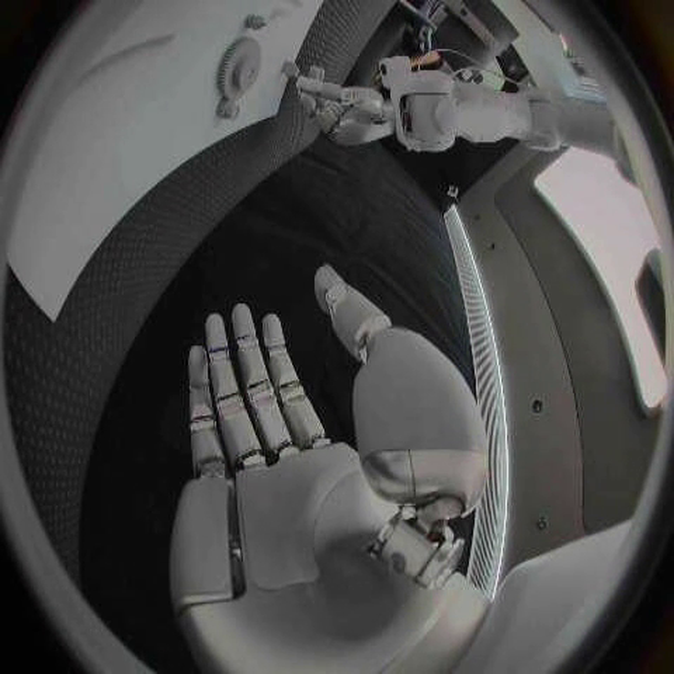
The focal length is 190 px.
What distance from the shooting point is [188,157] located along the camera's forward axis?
14.2 centimetres

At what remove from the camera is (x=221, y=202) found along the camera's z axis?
280 millimetres

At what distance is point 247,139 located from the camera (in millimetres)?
234

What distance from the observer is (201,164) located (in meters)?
0.171

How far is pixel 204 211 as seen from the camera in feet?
0.792
